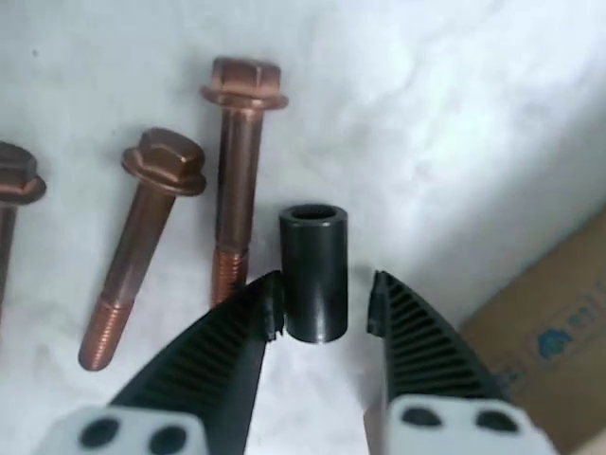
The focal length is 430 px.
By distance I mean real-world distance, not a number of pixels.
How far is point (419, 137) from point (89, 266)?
3.92 inches

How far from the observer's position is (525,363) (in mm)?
108

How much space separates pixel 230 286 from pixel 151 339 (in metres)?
0.03

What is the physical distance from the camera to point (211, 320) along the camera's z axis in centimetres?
10.4

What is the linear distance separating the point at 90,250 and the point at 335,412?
0.09 m

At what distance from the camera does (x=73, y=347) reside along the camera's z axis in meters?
0.13

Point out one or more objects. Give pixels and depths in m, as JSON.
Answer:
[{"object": "sleeve", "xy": [314, 274], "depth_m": 0.114}]

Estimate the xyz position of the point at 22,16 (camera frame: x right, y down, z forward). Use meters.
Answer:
(-0.070, -0.051, 0.102)

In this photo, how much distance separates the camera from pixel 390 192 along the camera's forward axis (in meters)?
0.12

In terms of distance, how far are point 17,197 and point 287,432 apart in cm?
10.9

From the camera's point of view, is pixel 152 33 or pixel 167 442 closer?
pixel 167 442

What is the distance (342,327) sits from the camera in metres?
0.12

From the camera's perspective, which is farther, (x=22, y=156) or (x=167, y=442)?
(x=22, y=156)

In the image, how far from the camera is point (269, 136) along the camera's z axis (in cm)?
11.3

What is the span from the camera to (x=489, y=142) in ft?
0.38

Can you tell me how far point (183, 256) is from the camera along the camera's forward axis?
12.4 centimetres

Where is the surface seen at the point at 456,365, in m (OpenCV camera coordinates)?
(0.030, 0.029, 0.090)
